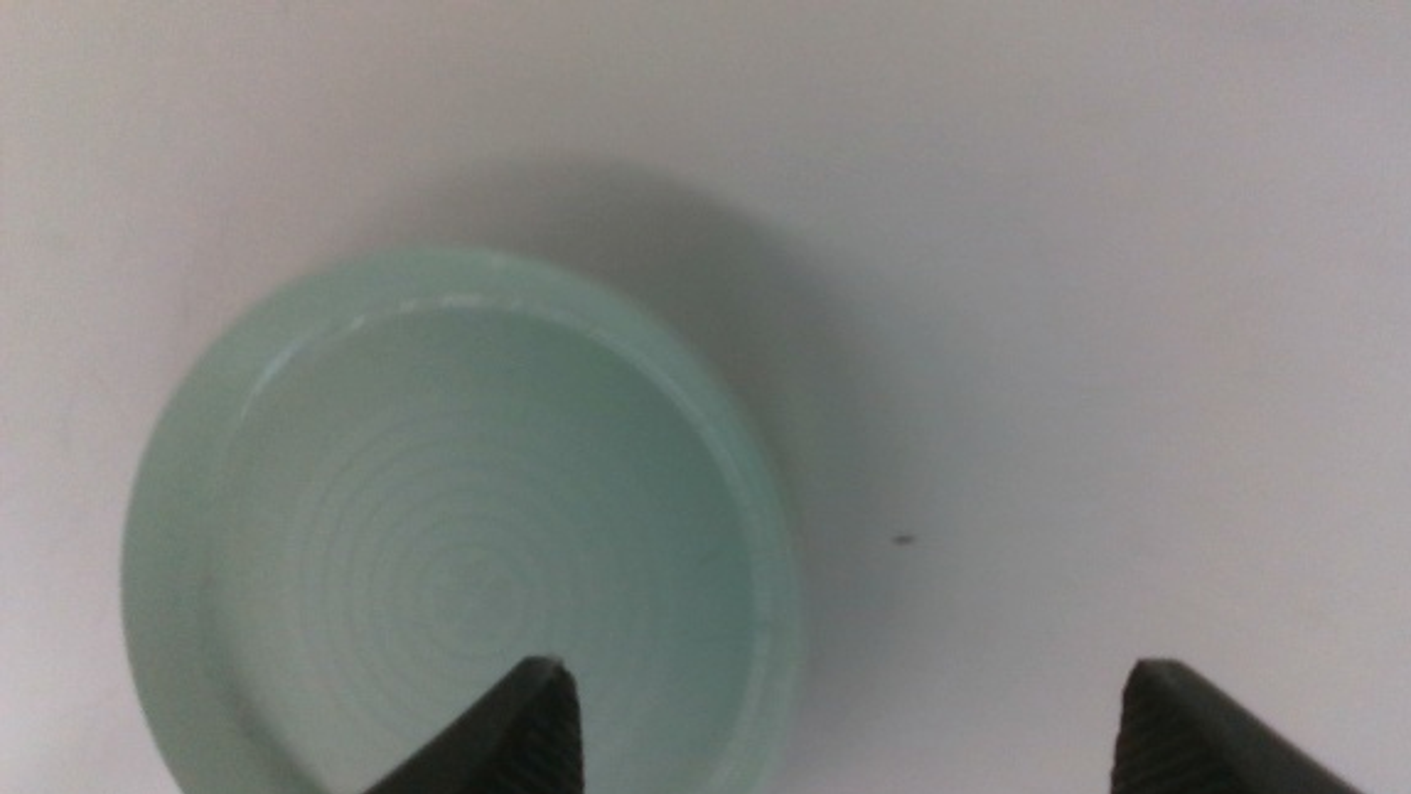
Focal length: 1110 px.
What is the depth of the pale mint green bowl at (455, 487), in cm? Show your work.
Physical size: about 18.4 cm
Opposite edges: (127, 542), (794, 583)
Size in pixels = sqrt((794 - 127)^2 + (583 - 542)^2) = 668 px
Distance = focal length * physical size / size in pixels = 1110 * 18.4 / 668 = 30.6 cm
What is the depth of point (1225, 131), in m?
0.263
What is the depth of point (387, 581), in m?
0.303
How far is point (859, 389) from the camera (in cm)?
28.2
